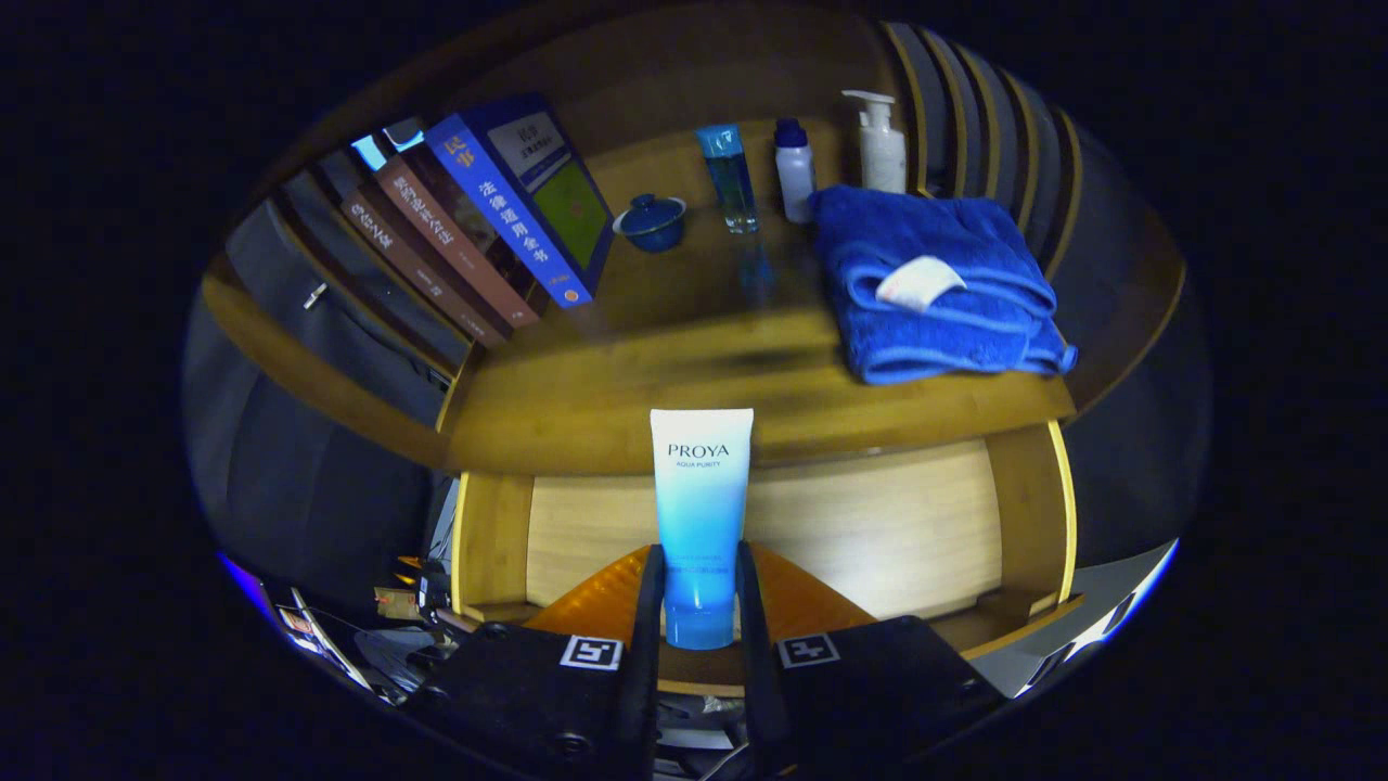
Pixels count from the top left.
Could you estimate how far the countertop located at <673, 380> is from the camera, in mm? The camera is 252 mm from the countertop located at <673, 380>.
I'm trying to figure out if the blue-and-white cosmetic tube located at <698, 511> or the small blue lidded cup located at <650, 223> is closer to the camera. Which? The blue-and-white cosmetic tube is nearer.
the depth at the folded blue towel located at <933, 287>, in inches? About 5.8 in from the camera.
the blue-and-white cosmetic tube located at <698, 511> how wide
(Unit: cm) Maybe 3.6 cm.
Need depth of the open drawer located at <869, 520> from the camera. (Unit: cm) About 25.4 cm from the camera.
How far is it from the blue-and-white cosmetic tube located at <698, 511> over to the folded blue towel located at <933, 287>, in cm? Straight line: 17.3 cm.
